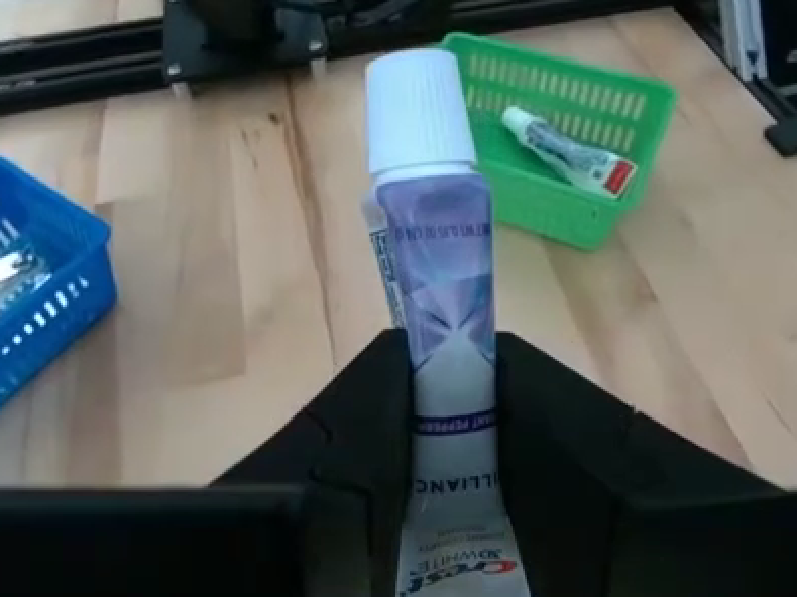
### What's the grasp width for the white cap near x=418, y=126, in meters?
0.014m

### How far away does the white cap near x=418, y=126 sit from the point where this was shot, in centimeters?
9.4cm

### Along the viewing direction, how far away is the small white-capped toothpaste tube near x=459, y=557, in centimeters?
9.3cm

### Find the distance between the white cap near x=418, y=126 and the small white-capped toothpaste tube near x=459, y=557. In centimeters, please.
6.2cm

